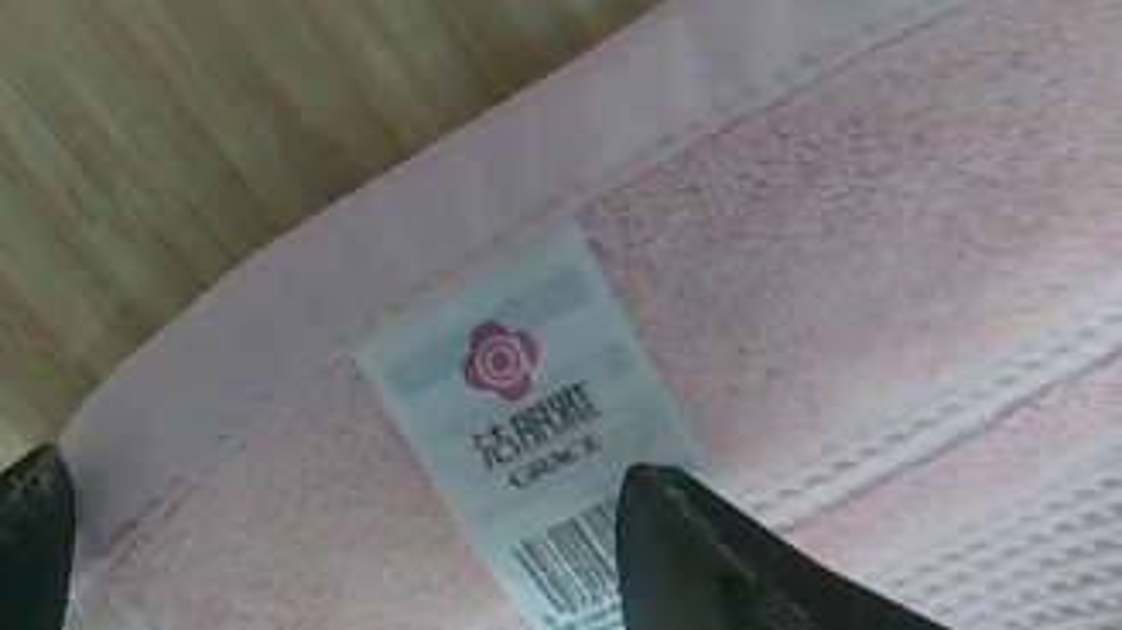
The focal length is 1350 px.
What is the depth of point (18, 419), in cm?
15.8
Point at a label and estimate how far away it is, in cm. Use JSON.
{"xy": [535, 426], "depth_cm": 16.5}
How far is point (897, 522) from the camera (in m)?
0.18
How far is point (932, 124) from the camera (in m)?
0.15
